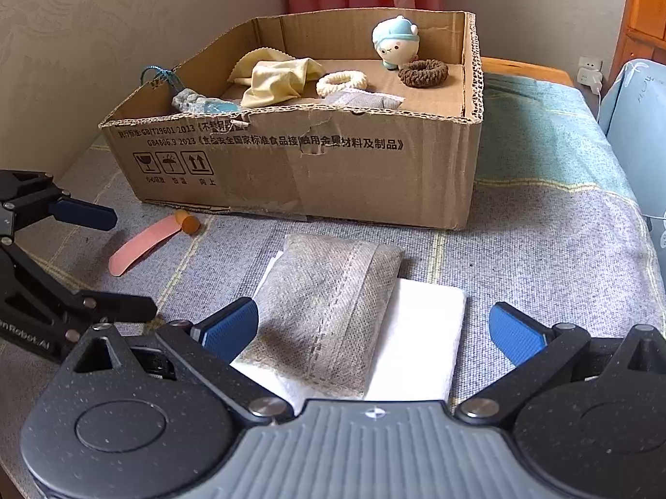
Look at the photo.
Can you tell how far the grey woven cloth seen at 323,296 is from the camera? (Unit: cm)
Answer:
~17 centimetres
Depth estimate for the cream scrunchie seen at 337,80, please. (Unit: cm)
Answer:
~32 centimetres
How far does the camera sit from the yellow cloth seen at 275,76? (Unit: cm)
Answer:
~29 centimetres
Does the grey woven cloth seen at 323,296 stretch wider than 3 centimetres?
Answer:
yes
